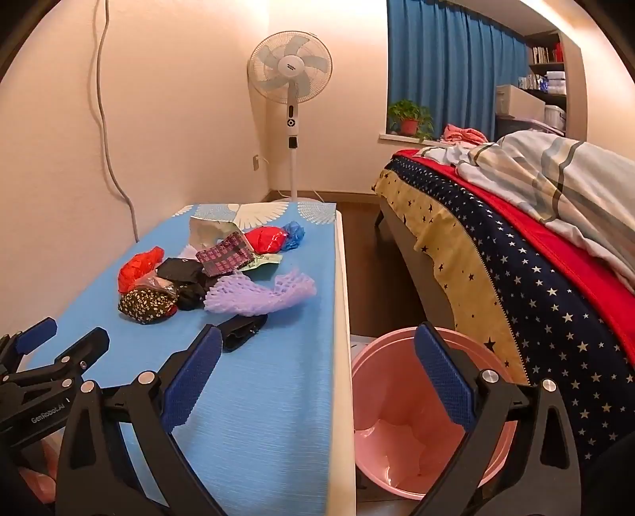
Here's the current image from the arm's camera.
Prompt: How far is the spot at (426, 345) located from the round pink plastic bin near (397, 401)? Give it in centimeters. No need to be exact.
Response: 39

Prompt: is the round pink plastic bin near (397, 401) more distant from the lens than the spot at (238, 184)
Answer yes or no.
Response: No.

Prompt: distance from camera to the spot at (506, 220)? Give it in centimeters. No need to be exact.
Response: 31

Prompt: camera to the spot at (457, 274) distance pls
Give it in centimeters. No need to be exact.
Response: 42

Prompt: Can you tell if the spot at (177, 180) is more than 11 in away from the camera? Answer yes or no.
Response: Yes.

